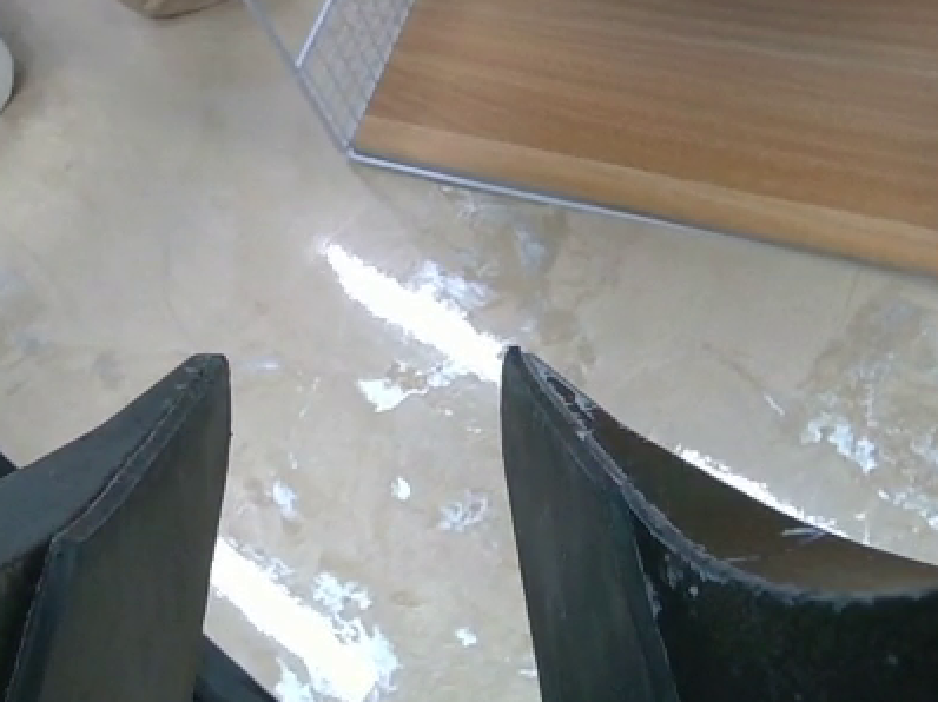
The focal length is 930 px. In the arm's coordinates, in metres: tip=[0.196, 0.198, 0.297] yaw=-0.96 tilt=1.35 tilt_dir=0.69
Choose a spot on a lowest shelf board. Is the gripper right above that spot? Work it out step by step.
Lowest shelf board: at (767, 71)
Going straight down, the gripper lands at: (576, 584)
Offset right in the picture ≈ 0.115 m
Offset up in the picture ≈ 0.229 m
Picture right, in the arm's axes = (cos(yaw), sin(yaw)) = (cos(-0.96), sin(-0.96)) = (0.574, -0.819)
Picture up, in the arm's axes = (-sin(yaw), cos(yaw)) = (0.819, 0.574)
Move = offset right · picture right + offset up · picture up = 0.115 · (0.574, -0.819) + 0.229 · (0.819, 0.574) = (0.254, 0.037) m
Target = tip + move = (0.196, 0.198) + (0.254, 0.037) = (0.450, 0.235) m
Length of the move = √(0.254² + 0.037²) = 0.257 m
Lined up (within 0.02 m)? 0.257 ≥ 0.02, so no
